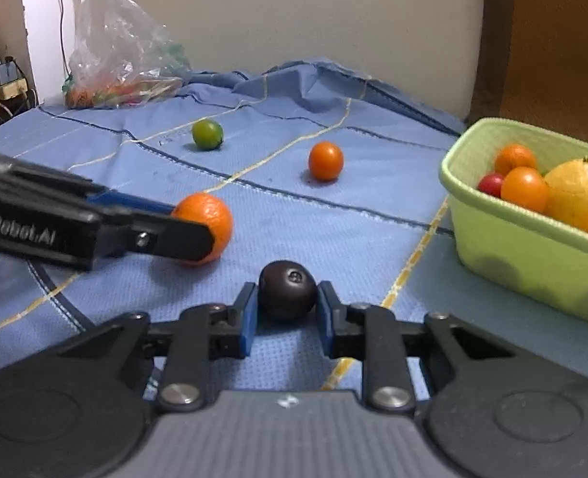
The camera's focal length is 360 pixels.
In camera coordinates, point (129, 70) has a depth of 51 cm.
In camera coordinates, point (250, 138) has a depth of 37 cm.
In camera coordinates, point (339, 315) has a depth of 11 cm.
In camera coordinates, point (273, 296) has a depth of 14 cm.
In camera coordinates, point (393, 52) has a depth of 43 cm.
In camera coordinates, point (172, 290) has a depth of 18 cm.
